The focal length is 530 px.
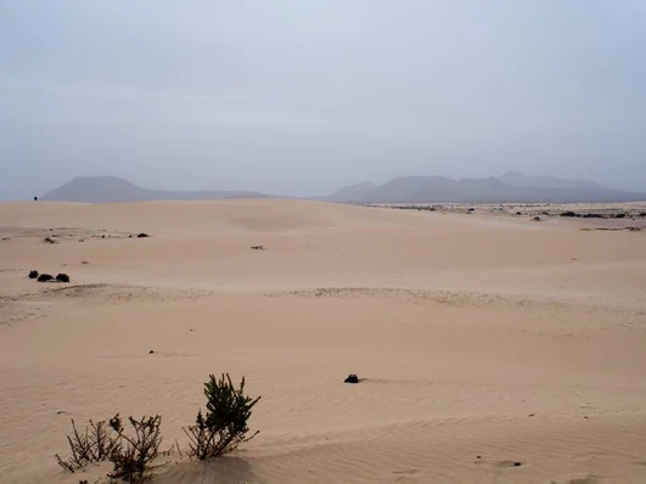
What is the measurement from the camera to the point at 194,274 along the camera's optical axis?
61.6 ft

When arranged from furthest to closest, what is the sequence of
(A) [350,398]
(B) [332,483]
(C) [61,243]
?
(C) [61,243] > (A) [350,398] > (B) [332,483]

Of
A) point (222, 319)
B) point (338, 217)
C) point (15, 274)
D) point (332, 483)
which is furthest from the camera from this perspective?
point (338, 217)

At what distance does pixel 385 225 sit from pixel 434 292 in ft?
79.7

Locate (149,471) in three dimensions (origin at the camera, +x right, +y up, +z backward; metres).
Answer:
(-1.44, -1.90, -4.40)

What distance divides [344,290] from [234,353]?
226 inches

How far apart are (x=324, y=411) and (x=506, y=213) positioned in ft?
171

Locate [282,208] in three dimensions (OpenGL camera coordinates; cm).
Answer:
(-321, 267, -4239)

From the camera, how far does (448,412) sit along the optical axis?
6.23 metres

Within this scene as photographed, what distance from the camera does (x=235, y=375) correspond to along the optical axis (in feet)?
26.1

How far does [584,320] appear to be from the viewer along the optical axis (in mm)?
11468

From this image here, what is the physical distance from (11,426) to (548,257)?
19988 millimetres

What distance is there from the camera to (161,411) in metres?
6.37

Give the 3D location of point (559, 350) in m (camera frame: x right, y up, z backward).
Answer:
(4.27, -1.97, -9.57)

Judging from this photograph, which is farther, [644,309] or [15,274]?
[15,274]

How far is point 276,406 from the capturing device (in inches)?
261

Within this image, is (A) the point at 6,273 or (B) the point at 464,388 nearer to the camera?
(B) the point at 464,388

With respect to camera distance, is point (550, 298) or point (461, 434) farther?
point (550, 298)

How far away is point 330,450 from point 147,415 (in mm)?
2509

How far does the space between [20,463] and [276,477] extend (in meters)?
2.47

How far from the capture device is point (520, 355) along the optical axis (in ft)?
30.5

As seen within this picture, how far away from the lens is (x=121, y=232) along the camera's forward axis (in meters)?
31.5

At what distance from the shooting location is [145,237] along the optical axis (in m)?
26.2
